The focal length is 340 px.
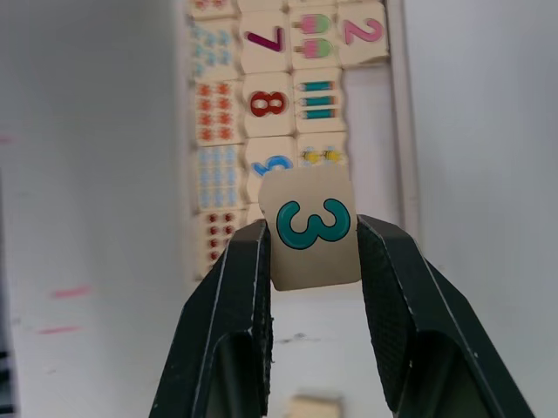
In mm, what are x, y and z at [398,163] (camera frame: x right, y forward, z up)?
(65, 183, 23)

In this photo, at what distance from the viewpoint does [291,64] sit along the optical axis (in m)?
0.19

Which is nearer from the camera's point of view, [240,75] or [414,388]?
[414,388]

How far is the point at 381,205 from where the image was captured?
0.18m

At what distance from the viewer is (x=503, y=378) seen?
54mm

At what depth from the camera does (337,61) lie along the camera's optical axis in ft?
0.61

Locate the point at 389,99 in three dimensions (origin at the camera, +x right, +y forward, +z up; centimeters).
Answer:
(6.0, 18.4, 5.8)

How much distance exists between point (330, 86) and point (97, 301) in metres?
0.18

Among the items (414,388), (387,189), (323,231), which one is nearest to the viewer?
(414,388)

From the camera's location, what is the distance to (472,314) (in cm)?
6.2

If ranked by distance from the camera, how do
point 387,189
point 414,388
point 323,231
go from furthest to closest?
point 387,189
point 323,231
point 414,388

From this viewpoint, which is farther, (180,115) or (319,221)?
(180,115)

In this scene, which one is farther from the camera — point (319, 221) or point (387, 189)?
point (387, 189)

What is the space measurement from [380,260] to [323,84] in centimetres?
13.6

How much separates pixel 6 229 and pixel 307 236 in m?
0.20

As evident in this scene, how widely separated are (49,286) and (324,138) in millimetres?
179

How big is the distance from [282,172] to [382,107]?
110 millimetres

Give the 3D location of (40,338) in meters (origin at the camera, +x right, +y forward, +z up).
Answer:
(-0.137, 0.194, -0.076)

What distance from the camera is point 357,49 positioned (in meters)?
0.18

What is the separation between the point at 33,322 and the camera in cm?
19.5

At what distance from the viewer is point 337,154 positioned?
0.18m

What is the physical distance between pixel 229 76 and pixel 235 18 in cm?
3.4

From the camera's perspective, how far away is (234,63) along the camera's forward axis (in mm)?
190
